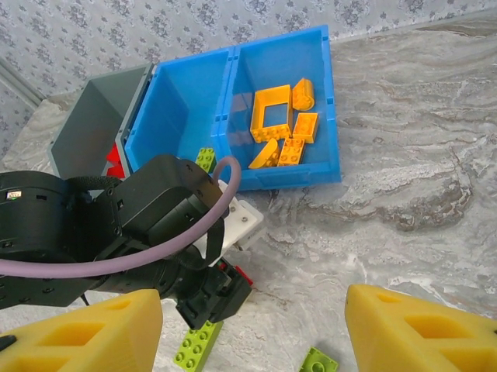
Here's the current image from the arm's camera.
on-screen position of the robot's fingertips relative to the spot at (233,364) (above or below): above
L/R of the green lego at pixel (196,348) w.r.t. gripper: left
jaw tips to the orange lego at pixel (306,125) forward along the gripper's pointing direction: 16.0 inches
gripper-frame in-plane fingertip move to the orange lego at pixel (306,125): 3.6 inches to the right, then 1.8 inches down
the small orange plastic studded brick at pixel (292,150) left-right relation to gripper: right
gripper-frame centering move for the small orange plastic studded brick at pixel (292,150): 2.6 inches to the right, then 3.1 inches down
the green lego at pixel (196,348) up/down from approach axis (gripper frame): 10.0 inches down
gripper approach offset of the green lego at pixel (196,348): 6.7 inches
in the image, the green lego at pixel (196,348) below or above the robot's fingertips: below
